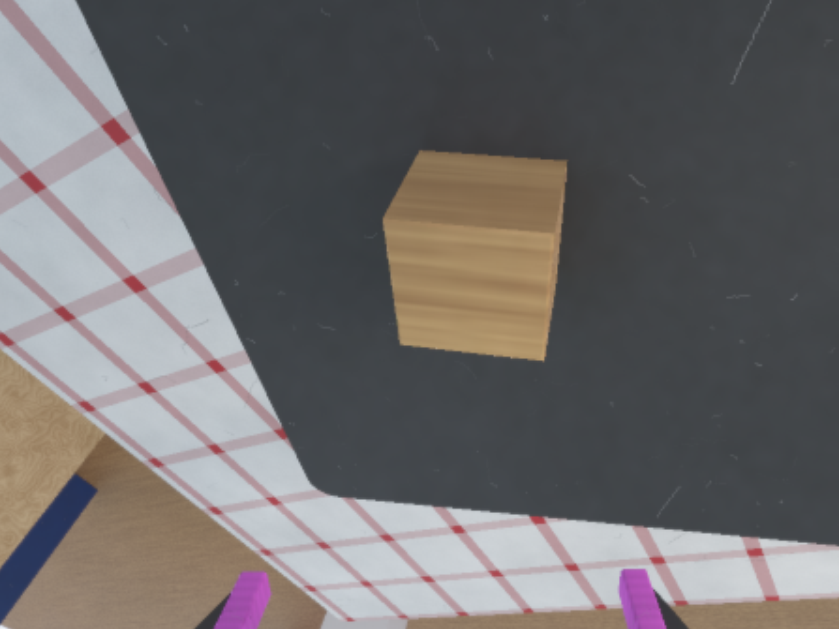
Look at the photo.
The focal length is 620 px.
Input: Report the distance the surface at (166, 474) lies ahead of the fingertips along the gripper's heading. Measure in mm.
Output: Measured along the approach axis, the fingertips are short of the surface at (166, 474) by 194 mm.
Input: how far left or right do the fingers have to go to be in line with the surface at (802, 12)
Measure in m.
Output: Measured sideways from the fingers, the position of the surface at (802, 12) is 0.087 m right.
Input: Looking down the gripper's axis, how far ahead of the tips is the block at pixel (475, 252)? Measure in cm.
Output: Counting only the direction the gripper points, the block at pixel (475, 252) is ahead of the jaw tips by 5.4 cm.
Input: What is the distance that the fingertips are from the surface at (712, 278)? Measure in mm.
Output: The surface at (712, 278) sits 133 mm from the gripper's fingertips.
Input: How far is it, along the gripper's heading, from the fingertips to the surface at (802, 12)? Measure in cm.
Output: The gripper's remaining advance to be level with the surface at (802, 12) is 6.5 cm.
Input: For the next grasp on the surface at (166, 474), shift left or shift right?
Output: The surface at (166, 474) lies to the gripper's left.
